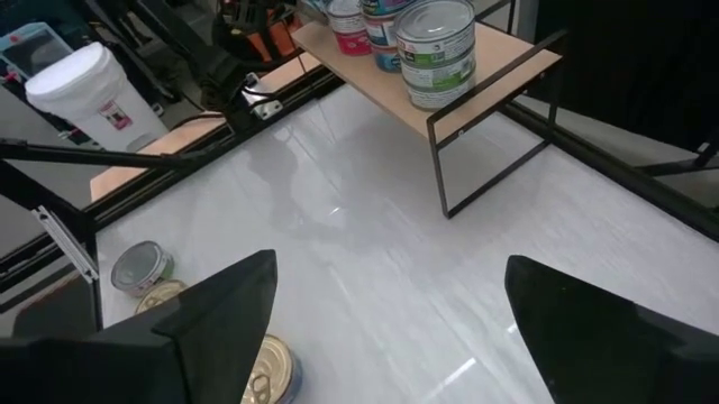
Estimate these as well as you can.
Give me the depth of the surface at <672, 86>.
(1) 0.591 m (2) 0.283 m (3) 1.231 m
(3) 1.231 m
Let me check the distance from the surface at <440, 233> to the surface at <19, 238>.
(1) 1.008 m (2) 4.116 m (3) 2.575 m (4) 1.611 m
(3) 2.575 m
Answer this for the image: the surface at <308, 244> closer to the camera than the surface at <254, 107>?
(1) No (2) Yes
(2) Yes
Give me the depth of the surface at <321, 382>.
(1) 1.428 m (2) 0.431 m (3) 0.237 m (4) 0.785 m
(2) 0.431 m
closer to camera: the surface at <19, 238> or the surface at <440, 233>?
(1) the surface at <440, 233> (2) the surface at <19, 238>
(1) the surface at <440, 233>
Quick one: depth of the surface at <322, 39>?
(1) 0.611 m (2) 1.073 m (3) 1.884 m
(1) 0.611 m
